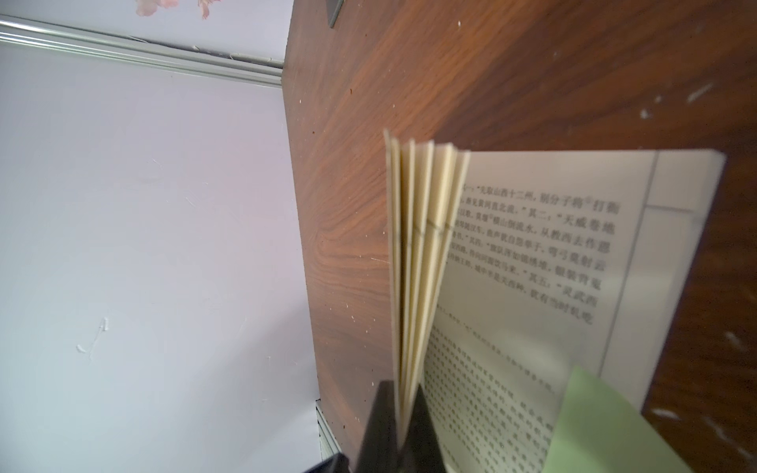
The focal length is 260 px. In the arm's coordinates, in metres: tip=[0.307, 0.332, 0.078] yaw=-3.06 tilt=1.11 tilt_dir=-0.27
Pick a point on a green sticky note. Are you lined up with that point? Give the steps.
Green sticky note: pixel (606, 430)
Going straight down, the gripper lands at: (513, 347)
Gap right in the image: about 0.036 m
Gap up in the image: about -0.012 m
Image right, in the arm's axes = (cos(yaw), sin(yaw)) = (cos(-3.06), sin(-3.06)) = (-0.997, -0.082)
Image up, in the arm's axes = (-sin(yaw), cos(yaw)) = (0.082, -0.997)
Move = gap right * image right + gap up * image up = 0.036 * (-0.997, -0.082) + (-0.012) * (0.082, -0.997) = (-0.037, 0.009) m
Target = tip + move = (0.307, 0.332) + (-0.037, 0.009) = (0.270, 0.341) m
Length of the move = sqrt((-0.037)^2 + 0.009^2) = 0.038 m
Lined up (within 0.02 m)? 0.038 >= 0.02, so no
